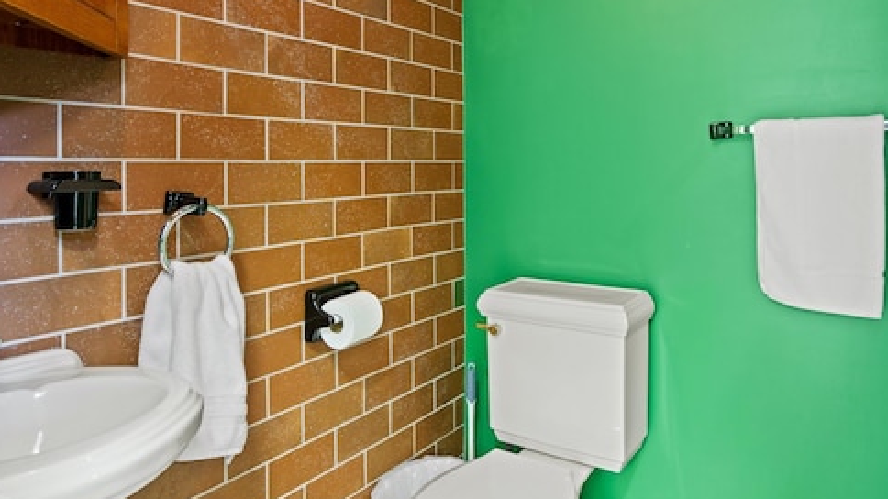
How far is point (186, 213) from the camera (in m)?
1.28
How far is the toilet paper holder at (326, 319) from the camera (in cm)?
157.1
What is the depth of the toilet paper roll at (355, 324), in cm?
158.7
